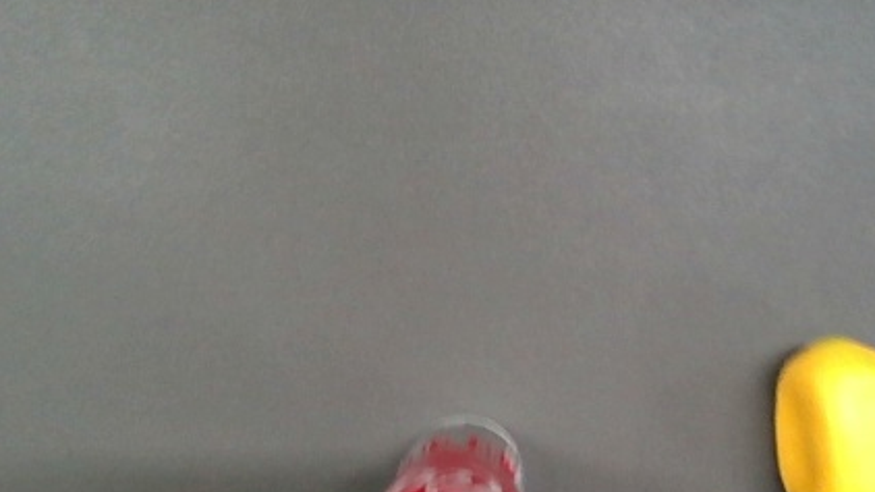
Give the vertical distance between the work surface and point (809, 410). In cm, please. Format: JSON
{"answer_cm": 2.8}
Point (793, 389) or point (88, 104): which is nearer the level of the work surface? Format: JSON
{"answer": "point (88, 104)"}
